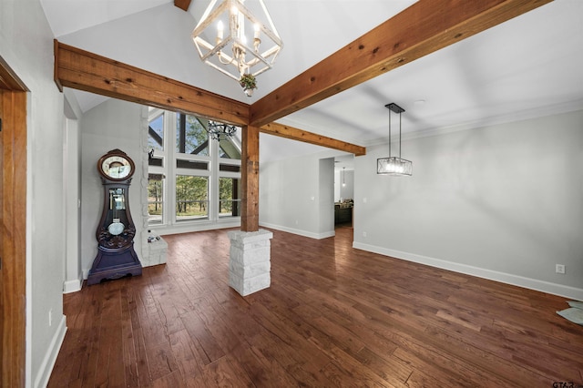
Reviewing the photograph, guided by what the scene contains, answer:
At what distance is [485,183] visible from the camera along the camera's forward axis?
347cm

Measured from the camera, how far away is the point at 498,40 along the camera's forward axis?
181cm

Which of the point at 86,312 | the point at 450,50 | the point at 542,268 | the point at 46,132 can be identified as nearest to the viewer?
the point at 46,132

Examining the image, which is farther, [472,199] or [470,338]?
[472,199]

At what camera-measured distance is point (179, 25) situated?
8.05 feet

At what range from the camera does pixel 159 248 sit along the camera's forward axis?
12.5 feet

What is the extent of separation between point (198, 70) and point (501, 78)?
349 centimetres

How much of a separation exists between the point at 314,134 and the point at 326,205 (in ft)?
9.29

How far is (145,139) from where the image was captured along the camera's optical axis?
3717mm

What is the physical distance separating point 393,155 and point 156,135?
7108 millimetres

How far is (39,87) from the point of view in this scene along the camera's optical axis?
1.44m

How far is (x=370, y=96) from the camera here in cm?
287

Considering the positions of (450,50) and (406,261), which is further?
(406,261)

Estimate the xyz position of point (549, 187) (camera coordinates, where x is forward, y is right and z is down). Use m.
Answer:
(2.97, 3.70, -0.10)

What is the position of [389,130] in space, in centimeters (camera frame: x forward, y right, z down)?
(406, 192, -124)

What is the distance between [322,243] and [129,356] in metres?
4.46

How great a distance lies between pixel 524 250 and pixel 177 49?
5.53 metres

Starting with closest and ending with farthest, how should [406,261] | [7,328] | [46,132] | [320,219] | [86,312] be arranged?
[7,328] → [46,132] → [86,312] → [406,261] → [320,219]

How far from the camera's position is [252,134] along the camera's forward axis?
3.09 m

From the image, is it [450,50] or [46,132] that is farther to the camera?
[450,50]

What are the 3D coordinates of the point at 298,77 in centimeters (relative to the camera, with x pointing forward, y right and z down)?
(229, 8, -128)

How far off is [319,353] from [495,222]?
3.59 meters

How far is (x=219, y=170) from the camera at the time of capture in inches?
309
